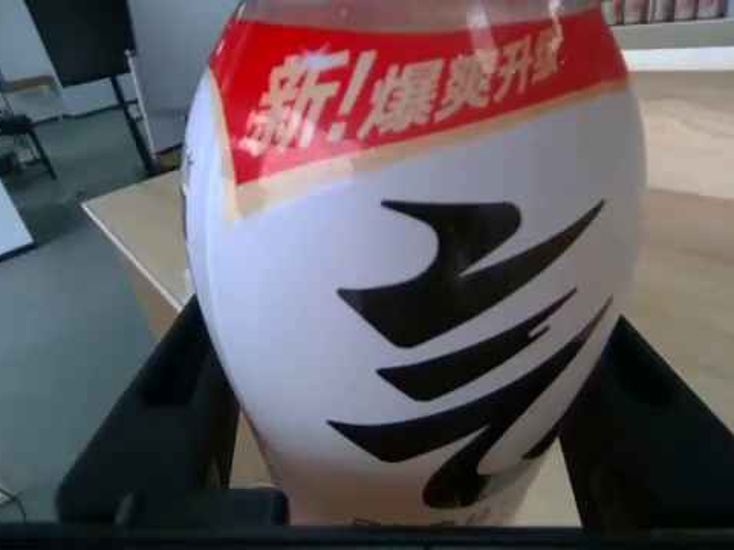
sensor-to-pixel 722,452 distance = 0.072 meters
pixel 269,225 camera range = 0.062 meters
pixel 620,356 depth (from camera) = 0.091 meters
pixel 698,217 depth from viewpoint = 0.530 meters
